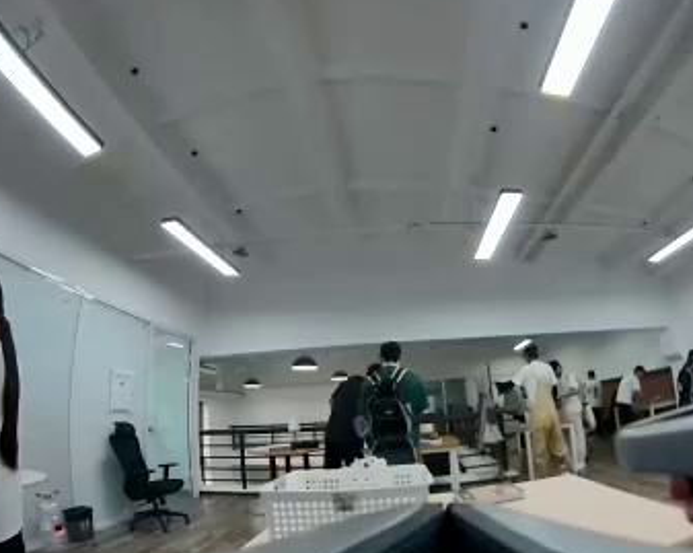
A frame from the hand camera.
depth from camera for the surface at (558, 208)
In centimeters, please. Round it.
About 319cm.
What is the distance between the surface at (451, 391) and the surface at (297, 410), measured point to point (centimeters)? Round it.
About 280cm, straight-line.
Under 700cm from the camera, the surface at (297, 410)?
Yep.
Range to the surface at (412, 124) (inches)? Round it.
Looks like 112in.
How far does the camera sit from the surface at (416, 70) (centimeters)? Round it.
Depth: 234cm.
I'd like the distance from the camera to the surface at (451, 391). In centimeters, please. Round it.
The depth is 453cm.
